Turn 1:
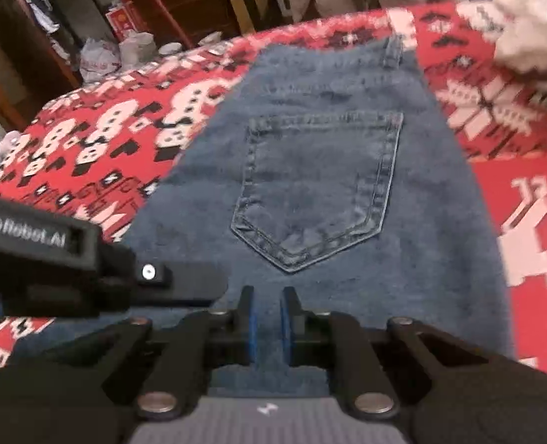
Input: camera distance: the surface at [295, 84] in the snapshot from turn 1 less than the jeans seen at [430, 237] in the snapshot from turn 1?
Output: No
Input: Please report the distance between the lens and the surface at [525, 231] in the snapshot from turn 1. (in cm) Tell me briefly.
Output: Looks like 18.8 centimeters.
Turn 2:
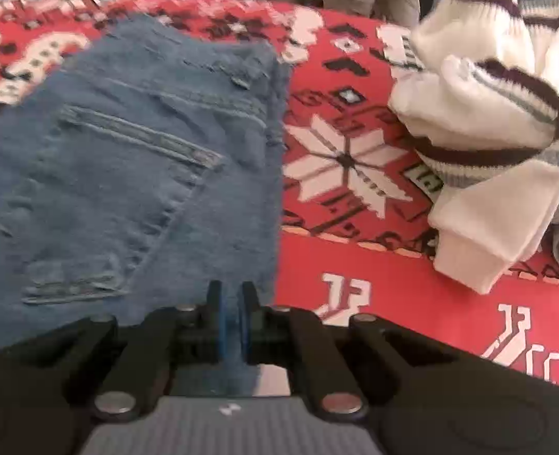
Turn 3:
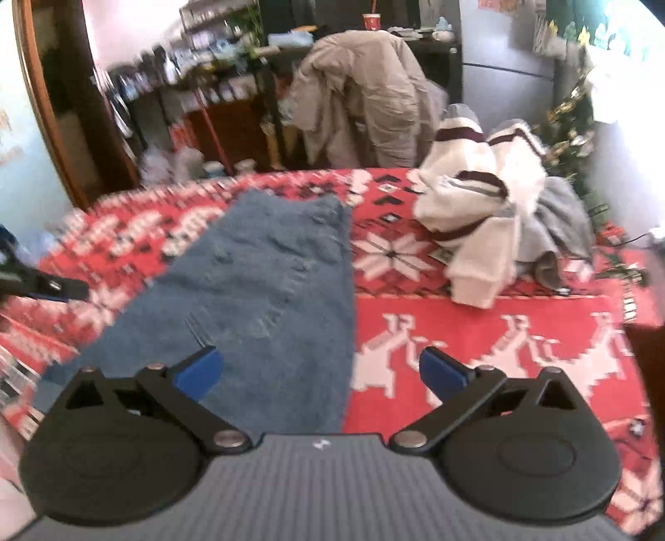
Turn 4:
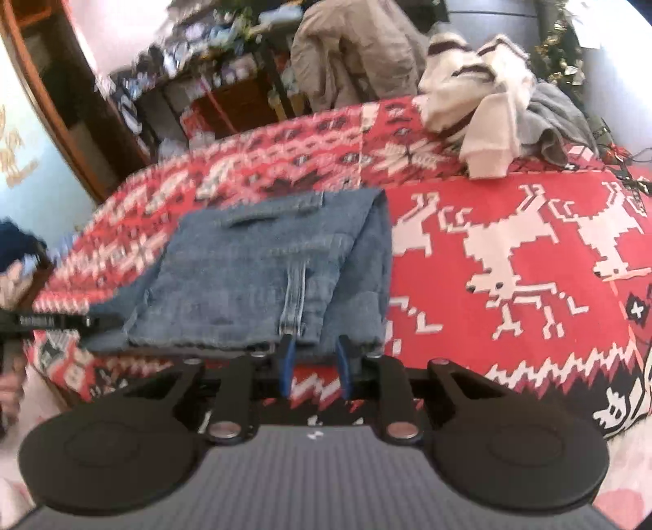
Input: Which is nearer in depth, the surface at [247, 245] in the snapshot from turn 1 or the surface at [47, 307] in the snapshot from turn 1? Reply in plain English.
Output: The surface at [47, 307] in the snapshot from turn 1, I think.
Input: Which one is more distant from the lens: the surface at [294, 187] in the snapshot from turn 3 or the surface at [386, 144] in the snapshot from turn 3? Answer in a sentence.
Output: It would be the surface at [386, 144] in the snapshot from turn 3.
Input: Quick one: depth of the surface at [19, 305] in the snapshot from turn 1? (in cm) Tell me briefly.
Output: Maybe 11.7 centimeters.
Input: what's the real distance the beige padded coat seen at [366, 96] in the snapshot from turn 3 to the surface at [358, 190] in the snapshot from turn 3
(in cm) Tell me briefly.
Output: Just about 63.7 centimeters.
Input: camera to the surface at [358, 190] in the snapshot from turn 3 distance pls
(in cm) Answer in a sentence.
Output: I'd say 46.1 centimeters.
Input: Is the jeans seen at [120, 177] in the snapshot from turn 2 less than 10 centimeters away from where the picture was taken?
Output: No
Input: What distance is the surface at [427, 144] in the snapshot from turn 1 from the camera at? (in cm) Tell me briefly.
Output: Somewhere near 22.8 centimeters.
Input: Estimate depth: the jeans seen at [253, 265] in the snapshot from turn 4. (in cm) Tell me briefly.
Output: About 23.6 centimeters.
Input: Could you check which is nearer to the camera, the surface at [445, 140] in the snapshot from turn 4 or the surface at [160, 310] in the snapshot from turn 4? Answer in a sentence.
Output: The surface at [160, 310] in the snapshot from turn 4 sits closer.
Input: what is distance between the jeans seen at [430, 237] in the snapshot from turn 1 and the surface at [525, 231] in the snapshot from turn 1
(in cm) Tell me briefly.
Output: Straight line: 7.0 centimeters.
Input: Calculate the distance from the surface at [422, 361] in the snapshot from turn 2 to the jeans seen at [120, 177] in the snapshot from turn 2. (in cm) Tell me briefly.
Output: Best guess: 18.8 centimeters.
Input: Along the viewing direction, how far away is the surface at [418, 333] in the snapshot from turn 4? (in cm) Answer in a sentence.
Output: The surface at [418, 333] in the snapshot from turn 4 sits about 18.4 centimeters away.
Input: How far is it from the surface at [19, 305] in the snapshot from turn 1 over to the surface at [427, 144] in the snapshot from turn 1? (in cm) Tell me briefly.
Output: About 24.6 centimeters.
